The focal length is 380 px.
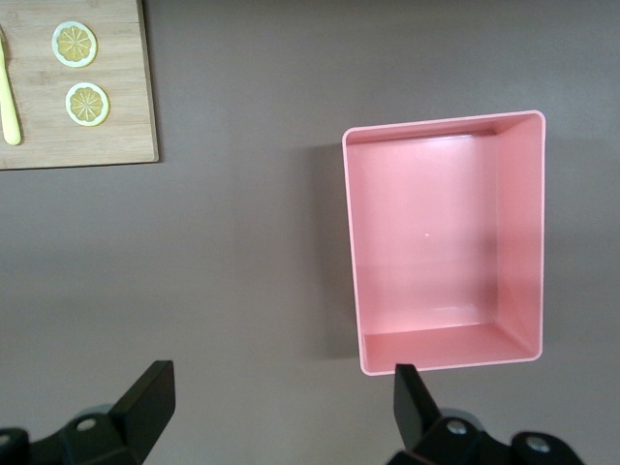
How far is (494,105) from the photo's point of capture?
53.3 cm

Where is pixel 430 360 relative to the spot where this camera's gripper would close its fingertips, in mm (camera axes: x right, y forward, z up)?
(172, 345, -113)

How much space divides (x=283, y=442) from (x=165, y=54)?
63.6 centimetres

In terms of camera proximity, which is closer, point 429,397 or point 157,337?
point 429,397

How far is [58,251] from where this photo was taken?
22.65 inches

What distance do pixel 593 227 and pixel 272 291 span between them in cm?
49.8

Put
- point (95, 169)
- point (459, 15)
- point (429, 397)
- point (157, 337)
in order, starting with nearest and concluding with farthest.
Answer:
1. point (429, 397)
2. point (459, 15)
3. point (95, 169)
4. point (157, 337)

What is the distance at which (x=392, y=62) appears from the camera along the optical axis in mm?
524

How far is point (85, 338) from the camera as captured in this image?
600 millimetres

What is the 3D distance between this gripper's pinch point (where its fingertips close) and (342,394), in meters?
0.50

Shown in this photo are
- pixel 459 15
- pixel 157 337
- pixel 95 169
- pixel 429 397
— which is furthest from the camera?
pixel 157 337

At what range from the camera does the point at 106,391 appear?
24.28 inches

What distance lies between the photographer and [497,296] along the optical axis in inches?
23.02

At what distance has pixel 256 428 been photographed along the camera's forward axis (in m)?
0.63

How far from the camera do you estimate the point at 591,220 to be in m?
0.56

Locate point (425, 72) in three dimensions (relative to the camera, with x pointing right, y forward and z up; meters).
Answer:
(0.160, 0.526, 0.229)

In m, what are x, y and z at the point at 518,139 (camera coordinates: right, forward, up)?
(0.273, 0.493, 0.125)

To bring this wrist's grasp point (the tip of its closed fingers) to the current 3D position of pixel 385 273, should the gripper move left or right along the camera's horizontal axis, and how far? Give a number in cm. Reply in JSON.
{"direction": "right", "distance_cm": 12.3}

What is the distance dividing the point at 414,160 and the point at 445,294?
0.21 m

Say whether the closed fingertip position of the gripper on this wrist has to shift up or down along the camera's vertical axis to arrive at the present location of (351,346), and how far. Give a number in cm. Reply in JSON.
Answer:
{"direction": "down", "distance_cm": 12.0}

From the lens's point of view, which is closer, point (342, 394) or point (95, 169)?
point (95, 169)

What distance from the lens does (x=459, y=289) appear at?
0.58m

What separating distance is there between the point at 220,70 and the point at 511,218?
46.2 centimetres

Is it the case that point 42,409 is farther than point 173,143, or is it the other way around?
point 42,409

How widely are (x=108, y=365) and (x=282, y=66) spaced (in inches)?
21.41

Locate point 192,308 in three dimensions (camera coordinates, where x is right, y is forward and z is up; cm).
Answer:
(-19.0, 59.0, -11.8)

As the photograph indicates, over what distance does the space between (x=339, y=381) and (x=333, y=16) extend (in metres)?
0.55
